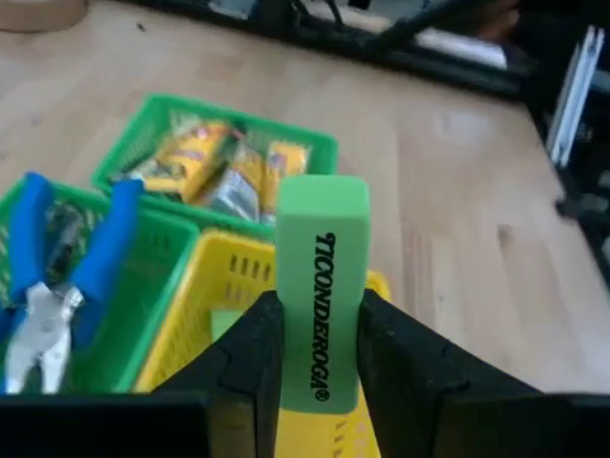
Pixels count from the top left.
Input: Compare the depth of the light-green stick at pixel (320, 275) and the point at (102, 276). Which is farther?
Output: It's the point at (102, 276).
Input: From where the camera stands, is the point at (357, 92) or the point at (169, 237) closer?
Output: Should be the point at (169, 237).
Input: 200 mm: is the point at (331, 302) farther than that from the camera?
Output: no
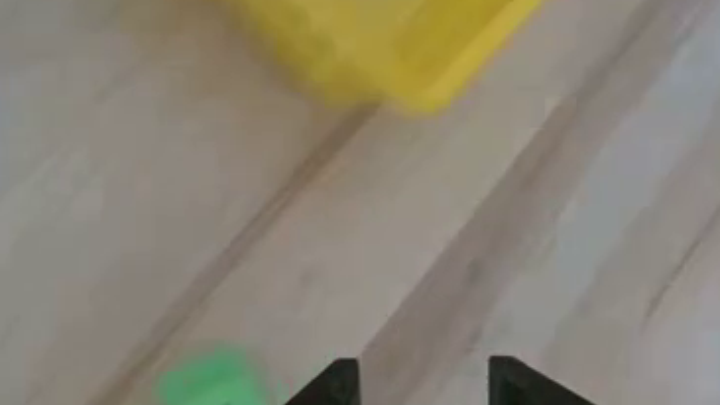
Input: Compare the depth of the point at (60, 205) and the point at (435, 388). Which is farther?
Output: It's the point at (435, 388).
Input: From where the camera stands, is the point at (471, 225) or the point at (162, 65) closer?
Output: Should be the point at (162, 65).
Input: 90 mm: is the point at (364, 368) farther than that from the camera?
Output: yes
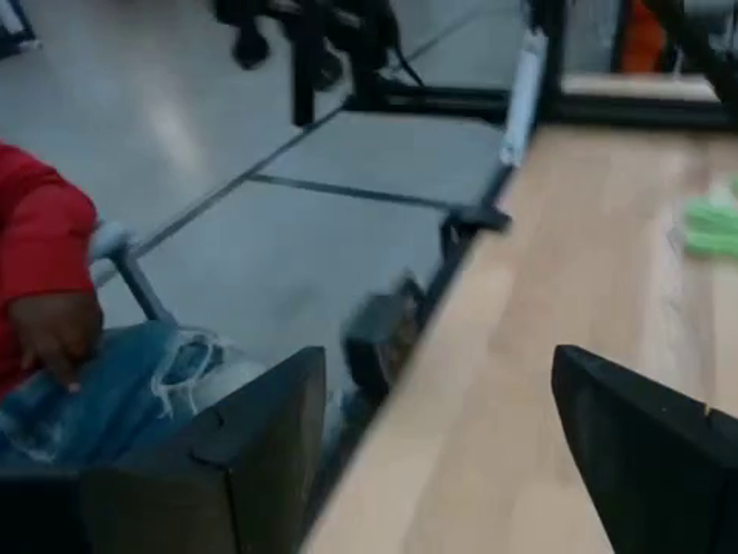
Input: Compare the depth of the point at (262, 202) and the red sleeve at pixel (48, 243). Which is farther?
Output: It's the point at (262, 202).
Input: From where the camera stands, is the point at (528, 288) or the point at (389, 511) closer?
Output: Should be the point at (389, 511).
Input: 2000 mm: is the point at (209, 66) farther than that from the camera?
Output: yes
